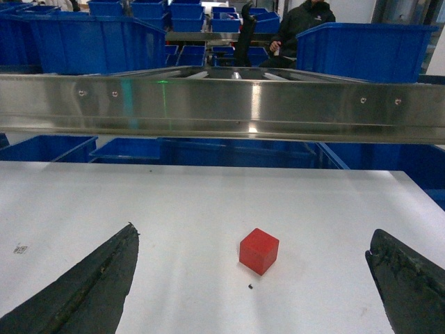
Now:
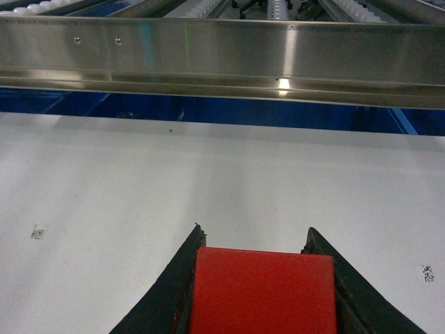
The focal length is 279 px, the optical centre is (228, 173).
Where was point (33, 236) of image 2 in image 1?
[15, 252]
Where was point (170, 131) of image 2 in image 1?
[150, 171]
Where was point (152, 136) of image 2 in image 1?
[134, 175]
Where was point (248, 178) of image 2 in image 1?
[218, 201]
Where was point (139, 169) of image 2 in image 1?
[122, 198]
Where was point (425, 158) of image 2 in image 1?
[360, 184]
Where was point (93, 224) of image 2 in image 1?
[77, 239]
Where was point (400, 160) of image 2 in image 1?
[341, 186]
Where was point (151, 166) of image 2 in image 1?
[133, 196]
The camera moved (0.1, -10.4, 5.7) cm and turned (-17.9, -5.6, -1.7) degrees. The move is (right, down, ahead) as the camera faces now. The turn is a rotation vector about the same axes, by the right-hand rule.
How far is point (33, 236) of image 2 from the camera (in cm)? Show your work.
Same point in image 1: (15, 252)
Lens distortion: small
With the camera's turn undone = (15, 252) rotated by (17.9, 5.6, 1.7) degrees = (60, 155)
Shift in y = 155 - 236 = -81 px
Pixels from centre = 155 - 173 = -18 px
Depth = (focal length · move down - pixels from centre · move ahead) / shift = (279 · (-10.4) - (-18) · 5.7) / (-81) = (-2901.6 - (-102.6)) / (-81) = -2799 / (-81) = 34.6 cm
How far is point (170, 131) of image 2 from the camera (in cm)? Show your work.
Same point in image 1: (150, 171)
Lens distortion: small
With the camera's turn undone = (150, 171) rotated by (17.9, 5.6, 1.7) degrees = (177, 80)
Shift in y = 80 - 131 = -51 px
Pixels from centre = 80 - 173 = -93 px
Depth = (focal length · move down - pixels from centre · move ahead) / shift = (279 · (-10.4) - (-93) · 5.7) / (-51) = (-2901.6 - (-530.1)) / (-51) = -2371.5 / (-51) = 46.5 cm
